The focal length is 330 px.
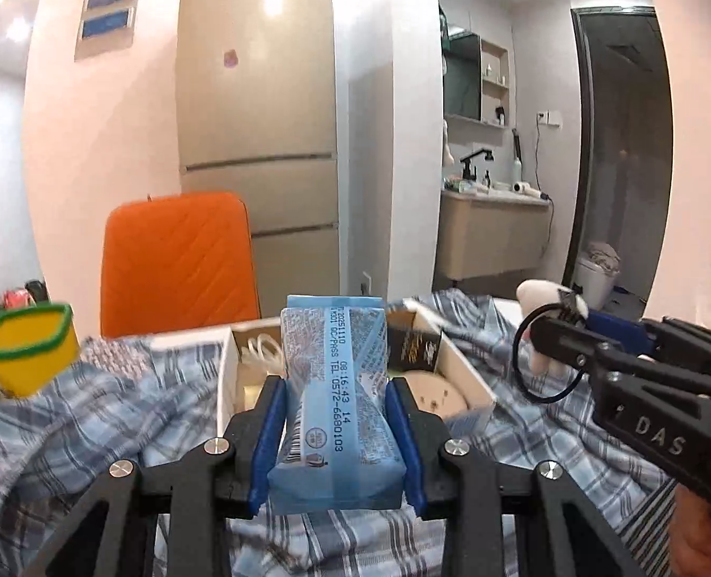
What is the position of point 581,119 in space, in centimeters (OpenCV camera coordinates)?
(132.7, -98.4, 135.7)

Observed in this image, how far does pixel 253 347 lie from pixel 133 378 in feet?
0.565

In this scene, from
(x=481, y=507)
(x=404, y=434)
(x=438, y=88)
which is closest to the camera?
(x=481, y=507)

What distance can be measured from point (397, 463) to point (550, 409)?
29.8 centimetres

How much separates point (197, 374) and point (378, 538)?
10.45 inches

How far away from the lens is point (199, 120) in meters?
0.801

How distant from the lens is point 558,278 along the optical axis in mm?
1761

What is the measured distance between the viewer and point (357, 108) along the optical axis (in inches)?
53.60

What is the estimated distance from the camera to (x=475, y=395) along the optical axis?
290 mm

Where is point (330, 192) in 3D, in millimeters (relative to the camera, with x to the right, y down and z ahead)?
(-80, -323, 1056)

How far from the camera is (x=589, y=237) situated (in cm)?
193.1

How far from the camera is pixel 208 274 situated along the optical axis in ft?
1.926

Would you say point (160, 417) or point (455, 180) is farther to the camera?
point (455, 180)

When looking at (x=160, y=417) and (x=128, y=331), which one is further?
(x=128, y=331)

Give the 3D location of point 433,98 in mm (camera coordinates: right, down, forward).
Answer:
(326, -766, 1133)

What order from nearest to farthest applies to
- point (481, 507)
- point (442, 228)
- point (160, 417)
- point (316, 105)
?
point (481, 507), point (160, 417), point (316, 105), point (442, 228)

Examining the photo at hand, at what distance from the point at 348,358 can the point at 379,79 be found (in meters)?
1.364

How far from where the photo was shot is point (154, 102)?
1067 millimetres

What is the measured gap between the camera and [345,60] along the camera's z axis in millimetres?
1336

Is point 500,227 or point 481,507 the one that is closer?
point 481,507

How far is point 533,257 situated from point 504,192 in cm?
41.2

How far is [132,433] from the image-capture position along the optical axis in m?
0.218

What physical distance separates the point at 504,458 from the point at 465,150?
6.140 ft
